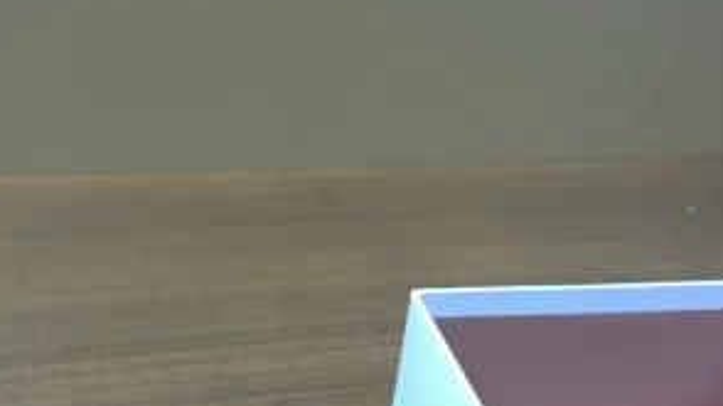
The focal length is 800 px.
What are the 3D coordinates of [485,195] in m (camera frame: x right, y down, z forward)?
(0.090, -0.004, 0.623)

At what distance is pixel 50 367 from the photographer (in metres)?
0.379

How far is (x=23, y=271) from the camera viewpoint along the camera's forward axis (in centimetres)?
45.8

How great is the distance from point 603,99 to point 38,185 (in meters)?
0.460

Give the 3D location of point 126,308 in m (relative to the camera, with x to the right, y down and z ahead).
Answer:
(-0.133, 0.060, 0.435)

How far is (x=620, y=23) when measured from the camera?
67.5 cm

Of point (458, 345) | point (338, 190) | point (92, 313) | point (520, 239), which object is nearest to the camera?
point (458, 345)

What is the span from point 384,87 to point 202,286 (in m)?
0.251

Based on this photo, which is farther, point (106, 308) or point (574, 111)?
point (574, 111)

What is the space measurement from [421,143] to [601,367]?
36.1 centimetres

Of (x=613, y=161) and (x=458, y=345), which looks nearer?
(x=458, y=345)

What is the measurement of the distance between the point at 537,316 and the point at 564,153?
0.421 meters

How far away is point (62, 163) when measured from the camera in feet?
1.936

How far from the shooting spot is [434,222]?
57.5 cm

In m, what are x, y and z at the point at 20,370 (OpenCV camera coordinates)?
(-0.170, 0.083, 0.374)

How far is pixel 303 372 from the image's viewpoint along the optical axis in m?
0.401

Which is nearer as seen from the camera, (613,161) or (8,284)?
(8,284)

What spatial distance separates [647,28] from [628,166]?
11.0cm

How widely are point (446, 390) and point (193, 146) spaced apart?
0.391 m

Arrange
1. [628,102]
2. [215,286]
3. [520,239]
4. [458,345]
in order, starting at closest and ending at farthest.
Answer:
1. [458,345]
2. [215,286]
3. [520,239]
4. [628,102]

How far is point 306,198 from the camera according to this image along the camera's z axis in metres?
0.588

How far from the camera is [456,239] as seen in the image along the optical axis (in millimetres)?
554

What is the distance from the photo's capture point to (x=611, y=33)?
2.216 ft
